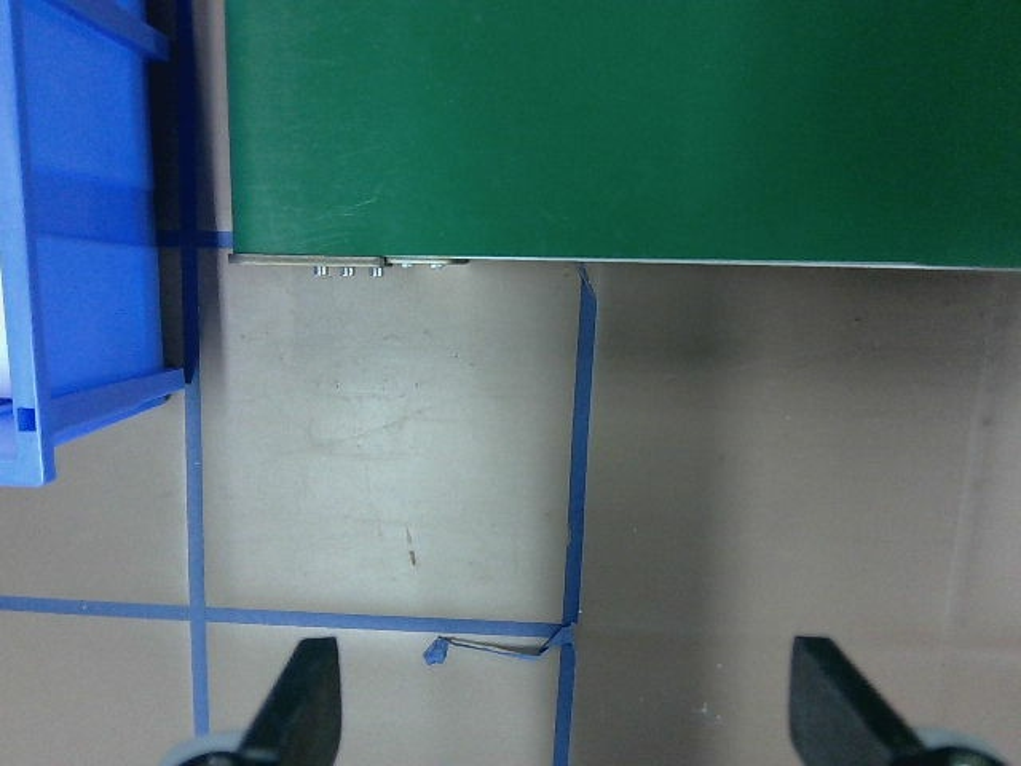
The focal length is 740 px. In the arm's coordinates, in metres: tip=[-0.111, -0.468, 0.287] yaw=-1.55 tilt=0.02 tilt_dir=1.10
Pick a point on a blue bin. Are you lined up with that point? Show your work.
Blue bin: pixel (80, 267)
Going straight down, the gripper lands at: (546, 429)
Gap right in the picture ≈ -0.228 m
Gap up in the picture ≈ 0.098 m
Picture right, in the arm's axes = (cos(yaw), sin(yaw)) = (cos(-1.55), sin(-1.55)) = (0.021, -1.000)
Picture up, in the arm's axes = (-sin(yaw), cos(yaw)) = (1.000, 0.021)
Move = gap right * picture right + gap up * picture up = -0.228 * (0.021, -1.000) + 0.098 * (1.000, 0.021) = (0.093, 0.230) m
Goal = tip + move = (-0.111, -0.468) + (0.093, 0.230) = (-0.018, -0.238) m
Length of the move = sqrt(0.093^2 + 0.230^2) = 0.248 m
Lined up (within 0.02 m)? 0.248 >= 0.02, so no
